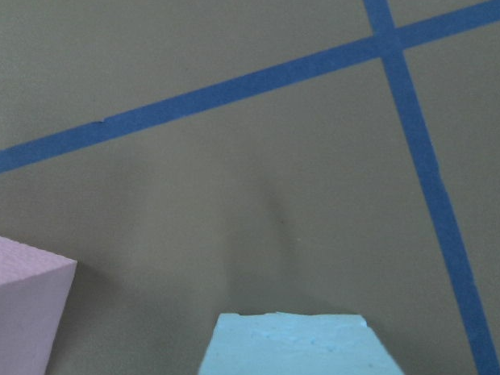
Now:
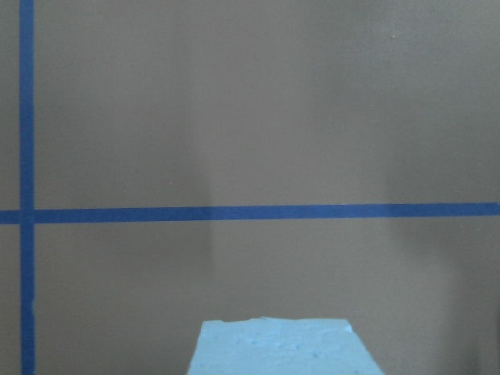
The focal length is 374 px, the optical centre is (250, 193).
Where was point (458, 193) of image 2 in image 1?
out of view
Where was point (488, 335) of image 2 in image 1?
out of view
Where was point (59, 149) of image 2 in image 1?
out of view
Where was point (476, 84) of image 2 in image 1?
out of view
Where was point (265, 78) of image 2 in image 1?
out of view
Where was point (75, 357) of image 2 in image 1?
out of view
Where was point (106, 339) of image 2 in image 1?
out of view
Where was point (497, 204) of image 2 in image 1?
out of view
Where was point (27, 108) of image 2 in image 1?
out of view
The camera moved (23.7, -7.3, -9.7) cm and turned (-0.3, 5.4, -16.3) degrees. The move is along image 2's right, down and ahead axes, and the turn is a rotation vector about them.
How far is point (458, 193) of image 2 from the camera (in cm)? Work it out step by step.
In image 1: out of view, so can't triangulate
Estimated depth ≈ 28.8 cm
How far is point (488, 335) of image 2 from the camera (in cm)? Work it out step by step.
In image 1: out of view, so can't triangulate
Estimated depth ≈ 29.0 cm
